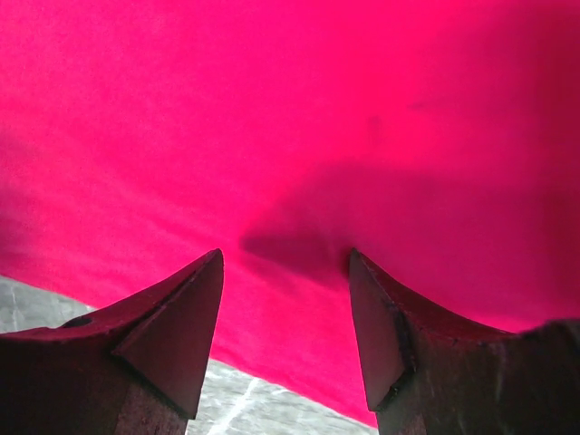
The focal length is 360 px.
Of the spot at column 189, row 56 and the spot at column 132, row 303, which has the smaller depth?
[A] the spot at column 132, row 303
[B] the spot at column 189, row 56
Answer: [A] the spot at column 132, row 303
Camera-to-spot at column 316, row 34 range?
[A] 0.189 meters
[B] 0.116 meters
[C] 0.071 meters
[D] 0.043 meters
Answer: [B] 0.116 meters
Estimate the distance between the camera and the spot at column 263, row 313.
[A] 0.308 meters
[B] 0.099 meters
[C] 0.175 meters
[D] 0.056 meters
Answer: [C] 0.175 meters
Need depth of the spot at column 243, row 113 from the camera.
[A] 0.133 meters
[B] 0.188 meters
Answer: [A] 0.133 meters
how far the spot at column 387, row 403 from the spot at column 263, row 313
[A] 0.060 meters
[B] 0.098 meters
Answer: [B] 0.098 meters
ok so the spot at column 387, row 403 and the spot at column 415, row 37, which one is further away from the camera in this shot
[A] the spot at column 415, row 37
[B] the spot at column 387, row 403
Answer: [A] the spot at column 415, row 37
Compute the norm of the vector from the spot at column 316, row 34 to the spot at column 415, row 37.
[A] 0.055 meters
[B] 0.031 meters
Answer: [B] 0.031 meters
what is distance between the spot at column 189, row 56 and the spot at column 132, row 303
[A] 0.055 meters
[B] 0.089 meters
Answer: [B] 0.089 meters
